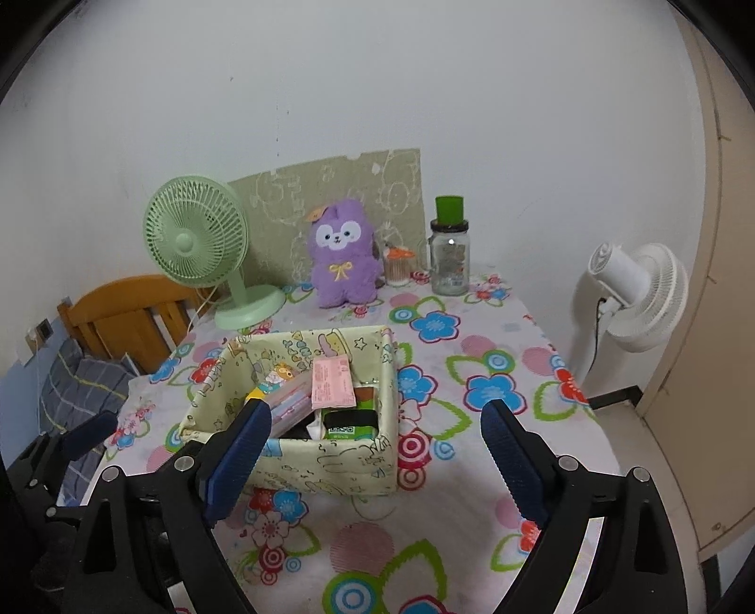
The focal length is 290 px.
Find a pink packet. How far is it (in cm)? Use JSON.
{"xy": [331, 374], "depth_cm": 28.1}
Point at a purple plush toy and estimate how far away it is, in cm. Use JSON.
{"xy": [347, 269], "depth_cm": 53.8}
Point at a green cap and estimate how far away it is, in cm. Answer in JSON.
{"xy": [449, 208], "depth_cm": 47.0}
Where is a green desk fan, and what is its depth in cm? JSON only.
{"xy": [195, 218], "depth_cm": 38.5}
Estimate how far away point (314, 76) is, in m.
0.432
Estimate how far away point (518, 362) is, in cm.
37.2
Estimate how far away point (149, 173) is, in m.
0.513
